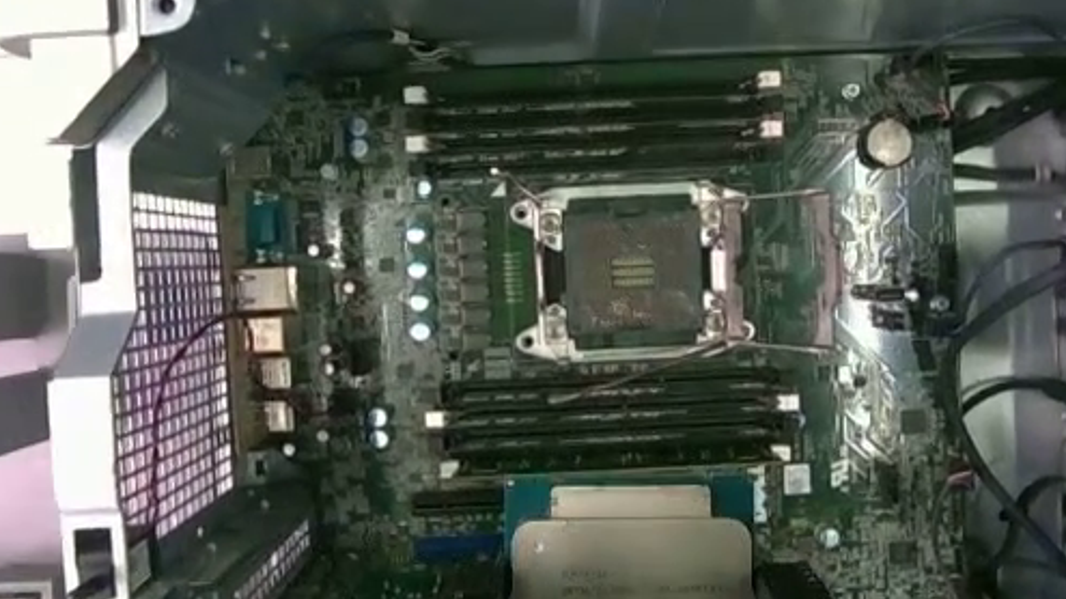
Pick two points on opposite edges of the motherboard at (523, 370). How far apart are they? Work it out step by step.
Physical span ≈ 29.8 cm
Edge pixels: (232, 377), (931, 362)
Span in pixels = √((931 − 232)² + (377 − 362)²) = 699 px
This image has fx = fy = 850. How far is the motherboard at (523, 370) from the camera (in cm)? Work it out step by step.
Depth = focal length × physical span ÷ span in pixels = 850 × 29.8 ÷ 699 = 36.2 cm
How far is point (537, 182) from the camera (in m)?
0.37
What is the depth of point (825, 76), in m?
0.37
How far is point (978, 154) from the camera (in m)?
0.39
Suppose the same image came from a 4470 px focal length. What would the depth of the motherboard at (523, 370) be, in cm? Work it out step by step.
Depth = focal length × physical span ÷ span in pixels = 4470 × 29.8 ÷ 699 = 190.6 cm
